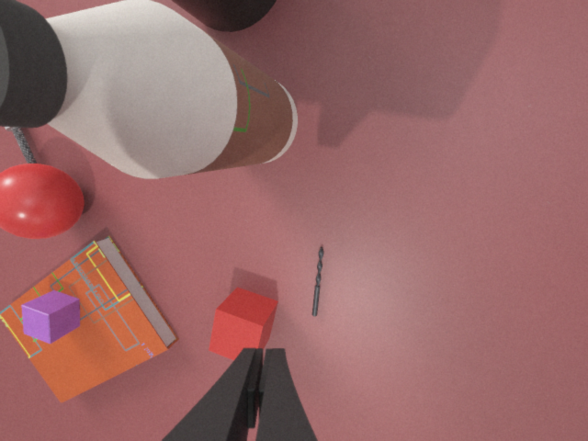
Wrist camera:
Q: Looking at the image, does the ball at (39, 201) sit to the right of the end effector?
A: no
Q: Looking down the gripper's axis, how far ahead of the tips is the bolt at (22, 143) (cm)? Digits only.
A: 19.6
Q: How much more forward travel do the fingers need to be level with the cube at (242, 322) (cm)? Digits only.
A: 12.5
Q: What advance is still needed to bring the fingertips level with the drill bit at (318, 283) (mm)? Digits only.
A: 145
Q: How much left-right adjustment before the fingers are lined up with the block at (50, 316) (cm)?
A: left 21.4
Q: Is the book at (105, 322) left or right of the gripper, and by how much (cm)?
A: left 18.1
